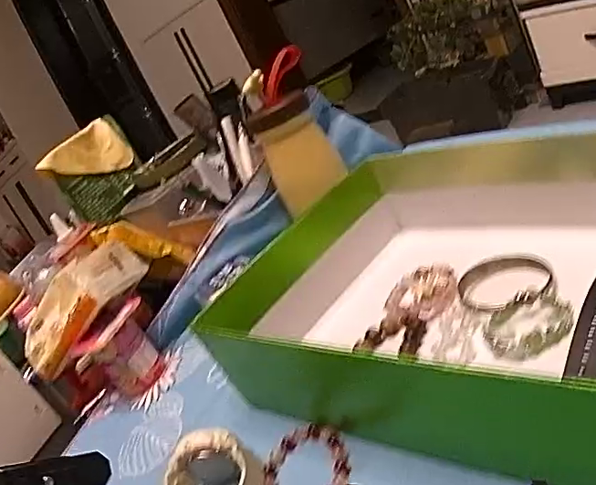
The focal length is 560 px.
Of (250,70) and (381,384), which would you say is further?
(250,70)

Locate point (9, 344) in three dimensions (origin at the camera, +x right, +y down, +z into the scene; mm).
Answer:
(-438, 123, 751)

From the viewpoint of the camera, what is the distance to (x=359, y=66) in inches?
142.43

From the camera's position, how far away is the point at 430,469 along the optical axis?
0.247 meters

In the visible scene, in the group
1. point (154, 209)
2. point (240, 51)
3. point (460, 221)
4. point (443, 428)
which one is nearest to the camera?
point (443, 428)

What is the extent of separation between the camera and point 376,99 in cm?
301.8

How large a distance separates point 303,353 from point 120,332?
0.260 meters

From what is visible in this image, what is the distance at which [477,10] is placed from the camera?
184.2 cm

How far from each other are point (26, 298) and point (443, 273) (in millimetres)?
662

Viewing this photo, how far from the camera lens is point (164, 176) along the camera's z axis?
70.0cm

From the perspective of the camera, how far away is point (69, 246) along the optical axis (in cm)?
56.2

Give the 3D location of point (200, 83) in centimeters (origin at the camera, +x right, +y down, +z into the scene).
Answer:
(-56.8, -88.0, 301.1)

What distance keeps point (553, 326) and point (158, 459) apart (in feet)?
0.935

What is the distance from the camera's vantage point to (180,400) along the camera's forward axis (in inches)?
16.97

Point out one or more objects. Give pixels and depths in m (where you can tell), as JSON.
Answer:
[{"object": "metal bangle", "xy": [505, 273]}, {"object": "pink bead bracelet", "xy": [415, 291]}, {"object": "green box", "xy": [457, 406], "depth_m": 0.205}, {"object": "pale green bead bracelet", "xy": [530, 323]}]

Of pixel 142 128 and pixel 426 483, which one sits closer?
pixel 426 483

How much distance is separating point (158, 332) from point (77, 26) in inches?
152.30

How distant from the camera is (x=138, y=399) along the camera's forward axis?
47.2cm
